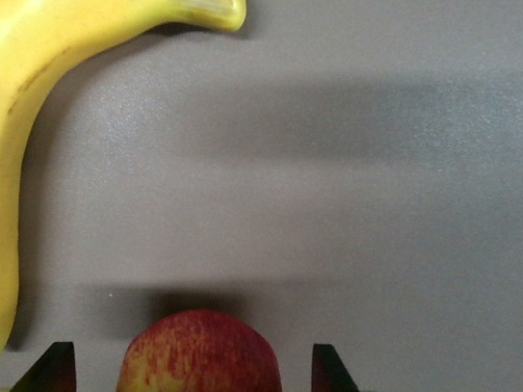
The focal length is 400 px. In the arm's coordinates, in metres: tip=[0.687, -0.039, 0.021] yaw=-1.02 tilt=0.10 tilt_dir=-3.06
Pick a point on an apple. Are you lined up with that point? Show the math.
Apple: at (200, 386)
Going straight down, the gripper lands at: (193, 365)
Gap right in the picture ≈ 0.006 m
Gap up in the picture ≈ 0.012 m (measured parallel to the ground, though from here the point appears below the landing spot)
Picture right, in the arm's axes = (cos(yaw), sin(yaw)) = (cos(-1.02), sin(-1.02)) = (0.523, -0.852)
Picture up, in the arm's axes = (-sin(yaw), cos(yaw)) = (0.852, 0.523)
Move = gap right × picture right + gap up × picture up = 0.006 × (0.523, -0.852) + 0.012 × (0.852, 0.523) = (0.013, 0.001) m
Goal = tip + move = (0.687, -0.039) + (0.013, 0.001) = (0.700, -0.038) m
Length of the move = √(0.013² + 0.001²) = 0.013 m
Lined up (within 0.02 m)? 0.013 < 0.02, so yes
